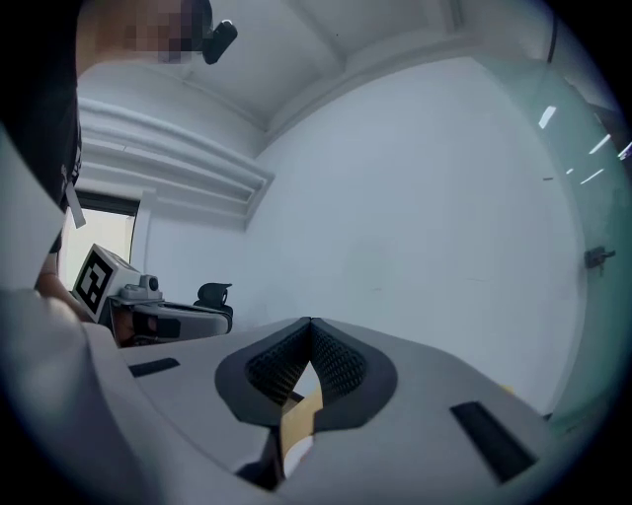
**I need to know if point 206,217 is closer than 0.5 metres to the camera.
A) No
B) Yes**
A)

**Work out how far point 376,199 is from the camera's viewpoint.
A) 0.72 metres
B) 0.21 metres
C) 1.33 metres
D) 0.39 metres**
A)

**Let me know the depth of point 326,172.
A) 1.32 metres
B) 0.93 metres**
B)

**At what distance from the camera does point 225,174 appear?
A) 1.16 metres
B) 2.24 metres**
A)

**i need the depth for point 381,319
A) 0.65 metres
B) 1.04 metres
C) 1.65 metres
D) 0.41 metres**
A)

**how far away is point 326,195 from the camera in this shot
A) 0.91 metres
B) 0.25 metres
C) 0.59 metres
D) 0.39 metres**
A)

